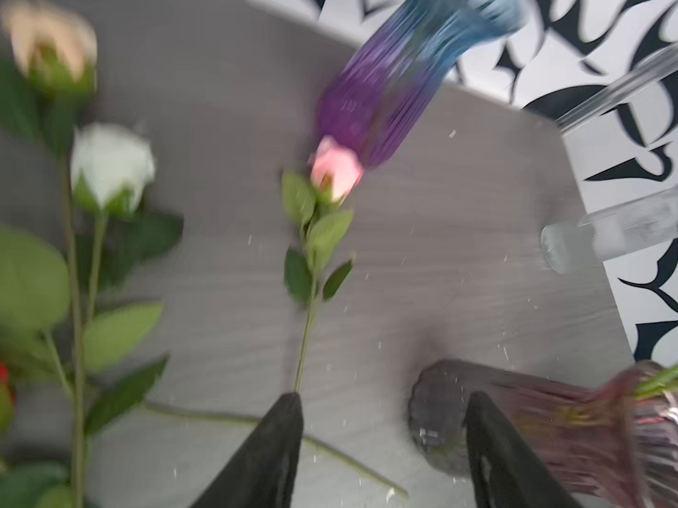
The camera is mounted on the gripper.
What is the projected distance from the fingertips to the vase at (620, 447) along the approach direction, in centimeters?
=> About 4.6cm, forward only.
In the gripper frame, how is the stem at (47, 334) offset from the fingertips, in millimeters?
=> Measured from the fingertips in the end effector's frame, the stem at (47, 334) lies 217mm to the left, 60mm down and 97mm forward.
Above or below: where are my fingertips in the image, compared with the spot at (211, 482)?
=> In the image, the fingertips are above the spot at (211, 482).
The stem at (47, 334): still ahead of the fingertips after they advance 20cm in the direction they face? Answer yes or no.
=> No
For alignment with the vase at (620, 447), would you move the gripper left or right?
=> Should be right.
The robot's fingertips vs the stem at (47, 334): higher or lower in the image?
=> The robot's fingertips are lower in the image.
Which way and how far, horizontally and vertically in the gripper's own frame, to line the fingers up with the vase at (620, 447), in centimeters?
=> Move the gripper 13.8cm to the right and 9.5cm down.
